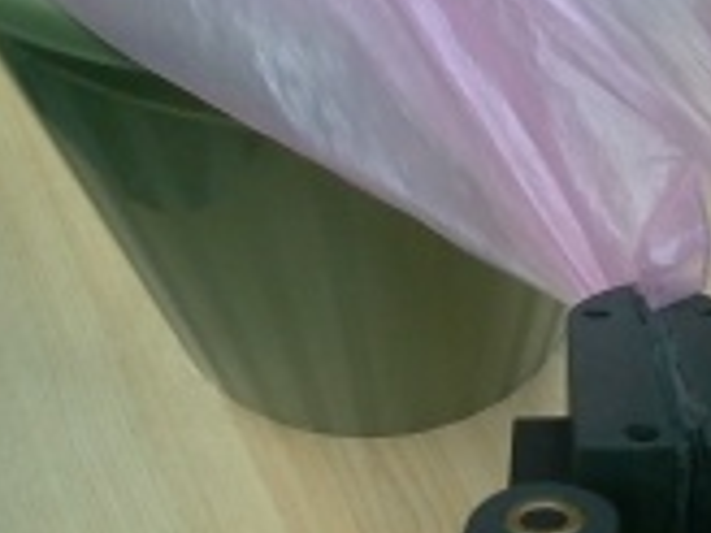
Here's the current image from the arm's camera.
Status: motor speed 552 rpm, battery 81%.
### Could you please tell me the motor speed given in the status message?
552 rpm

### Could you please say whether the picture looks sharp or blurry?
The picture looks rather soft and blurry.

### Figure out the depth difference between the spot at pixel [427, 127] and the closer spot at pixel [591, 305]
Approximately 2.2 cm

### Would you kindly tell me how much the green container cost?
I'm sorry, but the photo can't tell me what the container cost.

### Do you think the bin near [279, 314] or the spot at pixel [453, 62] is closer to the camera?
The spot at pixel [453, 62]

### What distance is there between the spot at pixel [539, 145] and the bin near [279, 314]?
Approximately 13.8 cm

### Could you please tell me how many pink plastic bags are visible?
There is one pink plastic bag visible.

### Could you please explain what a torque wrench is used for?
A torque wrench is used to tighten a bolt or nut to a specific torque.

